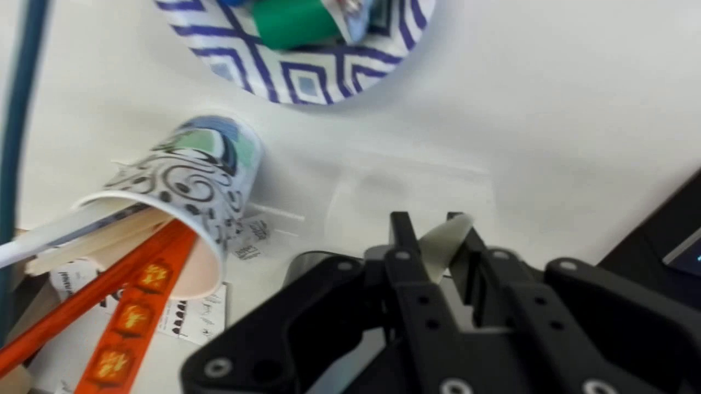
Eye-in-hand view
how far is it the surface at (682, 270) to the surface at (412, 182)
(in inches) 7.6 in.
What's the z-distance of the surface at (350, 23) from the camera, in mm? 190 mm.
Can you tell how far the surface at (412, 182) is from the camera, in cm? 30.9 cm.
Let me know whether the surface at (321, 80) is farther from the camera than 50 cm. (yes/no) No.
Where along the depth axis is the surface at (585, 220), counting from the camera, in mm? 310 mm.
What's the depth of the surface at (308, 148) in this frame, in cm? 30.1 cm.
